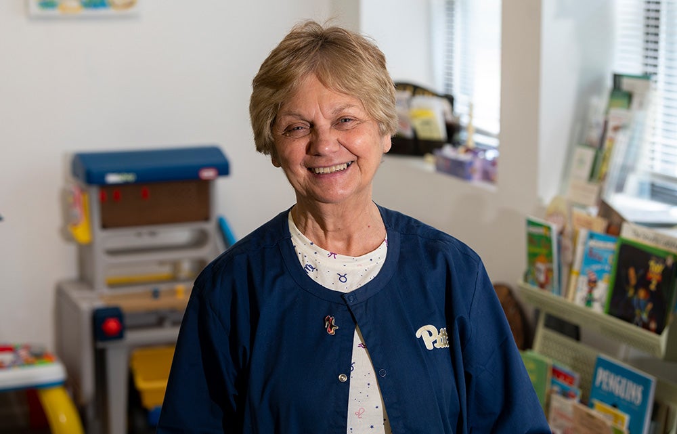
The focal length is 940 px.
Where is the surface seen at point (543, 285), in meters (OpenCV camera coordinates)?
(0.65, 0.22, 2.98)

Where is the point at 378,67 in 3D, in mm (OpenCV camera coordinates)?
(63, -232, 1467)

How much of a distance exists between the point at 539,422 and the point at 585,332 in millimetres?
1701

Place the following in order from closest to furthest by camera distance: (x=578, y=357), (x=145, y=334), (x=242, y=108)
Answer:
(x=578, y=357) → (x=145, y=334) → (x=242, y=108)

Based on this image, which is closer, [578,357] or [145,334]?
[578,357]

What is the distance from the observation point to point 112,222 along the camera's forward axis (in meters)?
3.88

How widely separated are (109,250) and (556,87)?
2053 mm

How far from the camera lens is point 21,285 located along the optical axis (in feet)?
13.4

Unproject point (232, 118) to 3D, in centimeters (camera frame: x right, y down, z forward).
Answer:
(-49, -46, 436)

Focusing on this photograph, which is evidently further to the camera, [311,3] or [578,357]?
[311,3]

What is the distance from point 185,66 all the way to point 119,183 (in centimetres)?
77

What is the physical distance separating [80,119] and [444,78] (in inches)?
66.1

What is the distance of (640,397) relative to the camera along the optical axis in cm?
261

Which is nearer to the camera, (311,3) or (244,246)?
(244,246)

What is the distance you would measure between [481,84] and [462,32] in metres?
0.30

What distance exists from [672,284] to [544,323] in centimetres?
72

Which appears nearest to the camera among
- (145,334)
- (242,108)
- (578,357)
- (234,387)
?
(234,387)

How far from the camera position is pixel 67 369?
4.04 m

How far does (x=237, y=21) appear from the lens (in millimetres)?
4289

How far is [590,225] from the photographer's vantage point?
9.37 ft

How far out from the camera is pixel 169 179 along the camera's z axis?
3.76 meters

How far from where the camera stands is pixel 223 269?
59.2 inches

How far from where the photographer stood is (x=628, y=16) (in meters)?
3.21
